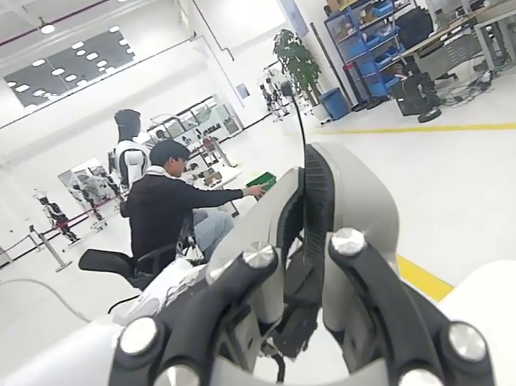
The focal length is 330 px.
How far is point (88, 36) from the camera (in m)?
6.47
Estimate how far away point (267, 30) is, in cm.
704.9
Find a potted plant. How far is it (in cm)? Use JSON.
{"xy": [294, 60], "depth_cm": 560.1}
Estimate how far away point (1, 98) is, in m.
6.12
